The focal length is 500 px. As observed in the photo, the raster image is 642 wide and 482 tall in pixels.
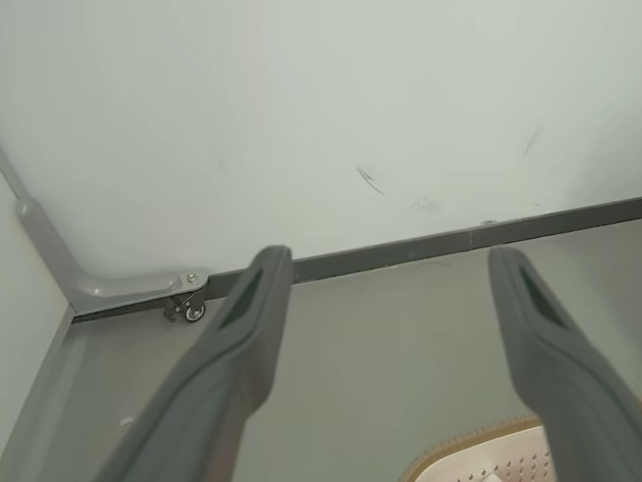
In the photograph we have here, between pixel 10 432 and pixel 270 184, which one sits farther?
pixel 270 184

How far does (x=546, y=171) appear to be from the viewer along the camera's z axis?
2.594 ft

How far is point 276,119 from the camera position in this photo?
73.7 cm

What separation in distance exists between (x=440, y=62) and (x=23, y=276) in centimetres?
65.1

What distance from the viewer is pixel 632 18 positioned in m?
0.647

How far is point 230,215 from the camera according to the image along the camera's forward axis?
2.698 ft

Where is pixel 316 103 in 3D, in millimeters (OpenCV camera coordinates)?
(-4, -199, 723)

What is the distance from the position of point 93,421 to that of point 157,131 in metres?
0.409

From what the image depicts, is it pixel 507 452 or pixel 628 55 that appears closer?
pixel 507 452

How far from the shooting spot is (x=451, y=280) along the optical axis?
32.33 inches

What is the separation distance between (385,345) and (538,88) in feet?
1.494

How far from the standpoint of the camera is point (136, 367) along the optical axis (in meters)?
0.797

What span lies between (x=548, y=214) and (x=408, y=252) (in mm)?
262

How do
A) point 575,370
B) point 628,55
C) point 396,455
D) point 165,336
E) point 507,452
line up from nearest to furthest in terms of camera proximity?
point 575,370 → point 507,452 → point 396,455 → point 628,55 → point 165,336

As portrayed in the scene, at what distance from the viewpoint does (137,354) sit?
32.18 inches

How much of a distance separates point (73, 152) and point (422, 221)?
1.762 feet

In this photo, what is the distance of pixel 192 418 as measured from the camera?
0.232 feet

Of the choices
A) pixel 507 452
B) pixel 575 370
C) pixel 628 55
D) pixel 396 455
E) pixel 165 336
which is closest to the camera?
pixel 575 370

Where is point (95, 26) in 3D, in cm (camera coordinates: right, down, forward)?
(-28.5, -27.5, 66.7)

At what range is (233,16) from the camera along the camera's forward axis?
2.159 feet

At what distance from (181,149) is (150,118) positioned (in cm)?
5.8

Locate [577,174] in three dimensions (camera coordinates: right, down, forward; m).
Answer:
(0.440, -0.115, 0.796)

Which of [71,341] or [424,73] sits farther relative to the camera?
[71,341]
